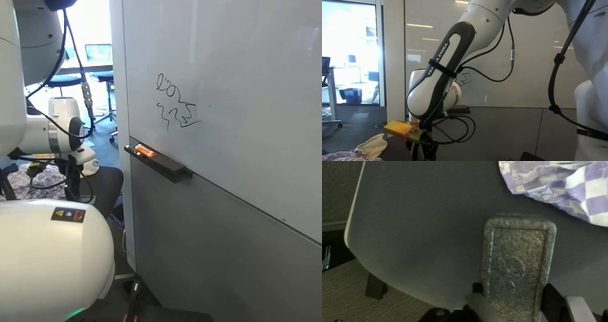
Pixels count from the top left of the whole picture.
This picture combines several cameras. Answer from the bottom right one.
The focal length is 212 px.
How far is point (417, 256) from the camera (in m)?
0.217
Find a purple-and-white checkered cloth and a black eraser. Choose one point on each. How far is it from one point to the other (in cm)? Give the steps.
Purple-and-white checkered cloth: pixel (594, 195), depth ≈ 16.6 cm
Black eraser: pixel (518, 260), depth ≈ 15.9 cm
Gap across the image ≈ 7.9 cm
Depth gap = 16.6 - 15.9 = 0.7 cm
Total distance = sqrt(gap across the image^2 + depth gap^2) = sqrt(7.9^2 + 0.7^2) = 7.9 cm
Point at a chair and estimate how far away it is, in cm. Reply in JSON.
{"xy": [409, 234], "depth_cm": 20.8}
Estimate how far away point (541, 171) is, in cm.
17.1
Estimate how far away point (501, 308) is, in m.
0.170
